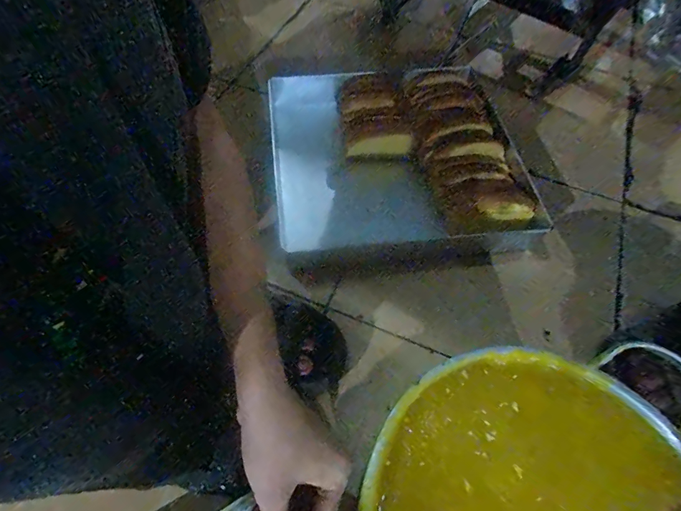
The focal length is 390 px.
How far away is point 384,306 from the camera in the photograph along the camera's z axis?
59.1cm

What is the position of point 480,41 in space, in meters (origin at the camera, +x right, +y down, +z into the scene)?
(0.324, -0.496, 0.921)

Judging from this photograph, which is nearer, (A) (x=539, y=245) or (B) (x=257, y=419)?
(B) (x=257, y=419)

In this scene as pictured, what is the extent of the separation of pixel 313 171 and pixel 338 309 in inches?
10.92

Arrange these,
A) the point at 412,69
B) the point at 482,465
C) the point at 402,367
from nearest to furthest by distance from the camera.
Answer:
the point at 482,465 < the point at 402,367 < the point at 412,69

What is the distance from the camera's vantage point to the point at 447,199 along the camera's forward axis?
69.7cm

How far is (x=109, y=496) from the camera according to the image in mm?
427

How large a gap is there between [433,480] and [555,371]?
14.8 centimetres

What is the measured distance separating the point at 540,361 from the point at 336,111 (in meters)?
0.651

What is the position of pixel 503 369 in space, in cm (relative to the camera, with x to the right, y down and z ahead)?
(14.8, 10.5, 35.0)

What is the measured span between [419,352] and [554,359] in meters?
0.211

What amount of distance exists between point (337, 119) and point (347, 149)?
4.01 inches

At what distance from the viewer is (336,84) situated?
819 mm

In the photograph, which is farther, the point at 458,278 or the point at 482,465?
the point at 458,278

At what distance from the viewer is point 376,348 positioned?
1.751ft

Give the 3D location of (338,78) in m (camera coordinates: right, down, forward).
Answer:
(-0.006, -0.364, 0.810)

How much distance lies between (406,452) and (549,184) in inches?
22.70

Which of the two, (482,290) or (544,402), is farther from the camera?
(482,290)

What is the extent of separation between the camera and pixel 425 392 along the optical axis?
0.334 metres

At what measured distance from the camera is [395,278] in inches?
24.99

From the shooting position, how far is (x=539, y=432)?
0.326m

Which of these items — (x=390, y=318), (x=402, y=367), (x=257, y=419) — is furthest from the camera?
(x=390, y=318)

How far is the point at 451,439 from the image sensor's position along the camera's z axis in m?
0.320
